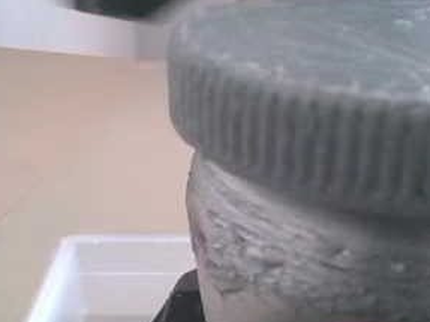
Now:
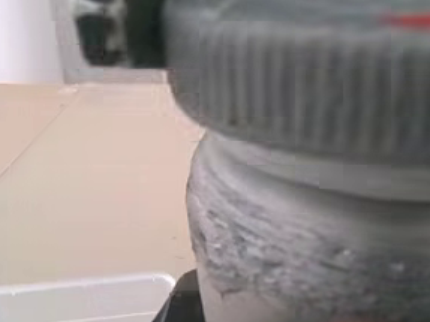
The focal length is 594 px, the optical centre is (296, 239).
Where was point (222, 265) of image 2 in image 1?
on the gripper
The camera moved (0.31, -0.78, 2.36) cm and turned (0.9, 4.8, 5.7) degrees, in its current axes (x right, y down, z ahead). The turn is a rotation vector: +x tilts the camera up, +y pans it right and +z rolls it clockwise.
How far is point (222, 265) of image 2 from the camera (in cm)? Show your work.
Match in image 1: it moves with the camera, so can't triangulate
Depth by eye: about 5.8 cm
